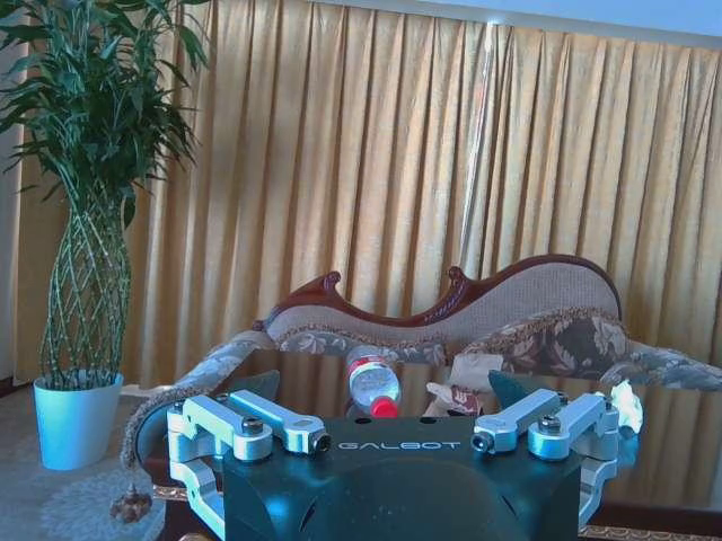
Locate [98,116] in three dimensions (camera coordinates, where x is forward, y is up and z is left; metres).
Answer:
(1.708, 0.622, 1.026)

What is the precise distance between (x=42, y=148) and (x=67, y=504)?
1348mm

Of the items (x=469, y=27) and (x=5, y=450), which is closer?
(x=5, y=450)

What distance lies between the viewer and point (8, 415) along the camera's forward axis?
221.7cm

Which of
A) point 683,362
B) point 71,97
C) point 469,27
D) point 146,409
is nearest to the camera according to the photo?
point 146,409

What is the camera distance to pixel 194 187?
250.8 cm

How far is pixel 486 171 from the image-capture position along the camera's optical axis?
8.350 feet

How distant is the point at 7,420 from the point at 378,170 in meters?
2.29

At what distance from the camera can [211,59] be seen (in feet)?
8.06

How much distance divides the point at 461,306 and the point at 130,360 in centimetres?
189.8

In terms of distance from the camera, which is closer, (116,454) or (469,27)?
(116,454)

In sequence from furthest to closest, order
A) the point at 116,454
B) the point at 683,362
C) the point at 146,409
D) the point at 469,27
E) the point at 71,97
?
the point at 469,27
the point at 116,454
the point at 71,97
the point at 683,362
the point at 146,409

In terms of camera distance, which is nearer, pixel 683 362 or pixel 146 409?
pixel 146 409

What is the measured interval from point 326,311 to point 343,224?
0.72 metres

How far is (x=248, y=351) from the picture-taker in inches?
64.27

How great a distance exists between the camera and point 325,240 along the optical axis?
8.400ft

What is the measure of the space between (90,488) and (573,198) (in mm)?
2774

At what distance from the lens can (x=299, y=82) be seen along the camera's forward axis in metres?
2.49

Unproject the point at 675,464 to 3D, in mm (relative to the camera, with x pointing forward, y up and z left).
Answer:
(530, -227, -376)

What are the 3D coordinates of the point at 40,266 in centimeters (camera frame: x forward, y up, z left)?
(248.1, 5.7, 182.1)

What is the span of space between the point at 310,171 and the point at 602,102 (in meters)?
1.75

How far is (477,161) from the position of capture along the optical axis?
253.6 cm

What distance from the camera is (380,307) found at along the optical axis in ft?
8.47
